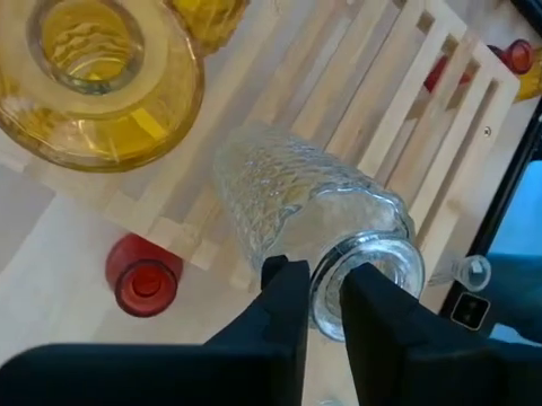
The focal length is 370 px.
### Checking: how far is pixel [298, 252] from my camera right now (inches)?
Close to 4.7 in.

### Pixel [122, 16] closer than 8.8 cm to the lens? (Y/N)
N.

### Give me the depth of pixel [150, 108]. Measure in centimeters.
Maybe 12.1 cm.

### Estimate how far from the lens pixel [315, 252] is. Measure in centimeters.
That's 11.3 cm.

